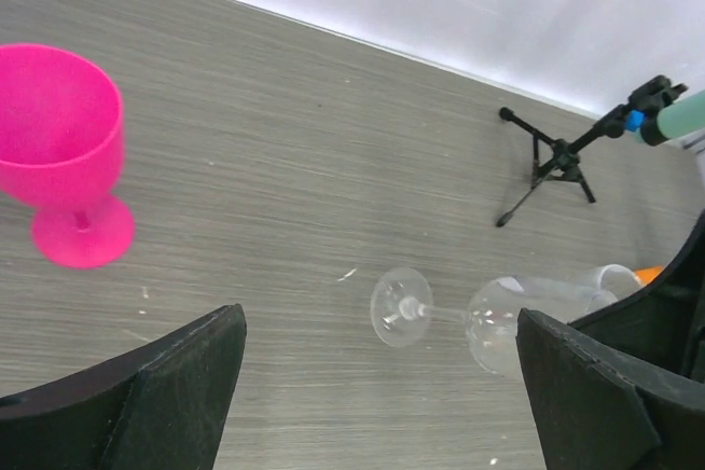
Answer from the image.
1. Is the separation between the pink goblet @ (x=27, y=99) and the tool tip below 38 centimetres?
yes
